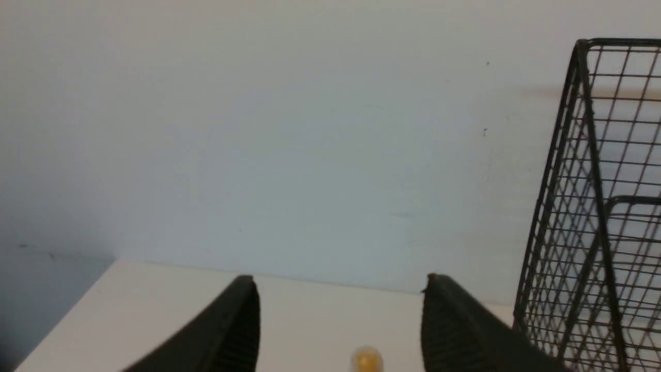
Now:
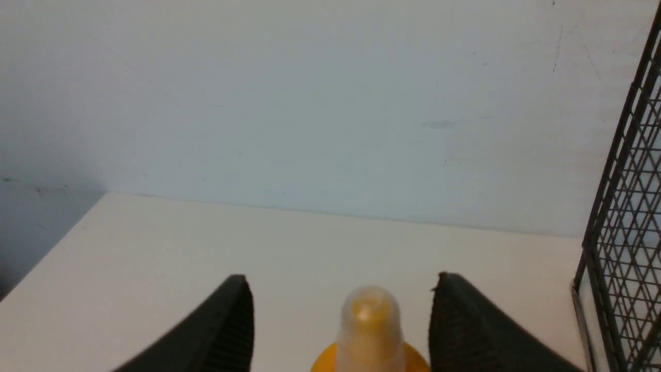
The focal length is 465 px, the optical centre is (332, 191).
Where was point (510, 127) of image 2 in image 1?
[457, 219]
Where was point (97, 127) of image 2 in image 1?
[117, 205]
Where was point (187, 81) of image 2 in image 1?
[201, 173]
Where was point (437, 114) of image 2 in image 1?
[401, 207]
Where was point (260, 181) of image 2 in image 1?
[254, 253]
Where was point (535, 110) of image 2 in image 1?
[475, 207]
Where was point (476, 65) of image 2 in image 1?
[430, 173]
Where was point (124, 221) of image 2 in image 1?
[132, 286]
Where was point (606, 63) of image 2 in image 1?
[524, 178]
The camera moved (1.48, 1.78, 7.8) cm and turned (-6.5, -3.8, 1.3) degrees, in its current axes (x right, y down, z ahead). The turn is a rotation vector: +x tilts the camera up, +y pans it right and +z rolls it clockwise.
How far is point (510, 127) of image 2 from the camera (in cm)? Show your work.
In image 1: (457, 219)
Lens distortion: small
Without the rotation = (457, 219) rotated by (6.5, 3.8, -1.3) degrees = (491, 163)
Shift in y = 163 - 127 = 36 px
Pixels from centre = 163 - 191 = -28 px
Depth = (focal length × move down - pixels from centre × move ahead) / shift = (465 × 1.78 - (-28) × 7.8) / 36 = (827.7 - (-218.4)) / 36 = 1046.1 / 36 = 29.1 cm
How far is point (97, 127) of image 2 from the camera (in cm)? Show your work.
In image 1: (117, 205)
Lens distortion: small
Without the rotation = (117, 205) rotated by (6.5, 3.8, -1.3) degrees = (153, 157)
Shift in x = 153 - 97 = 56 px
Pixels from centre = 153 - 332 = -179 px
Depth = (focal length × move right - pixels from centre × move ahead) / shift = (465 × 1.48 - (-179) × 7.8) / 56 = (688.2 - (-1396.2)) / 56 = 2084.4 / 56 = 37.2 cm
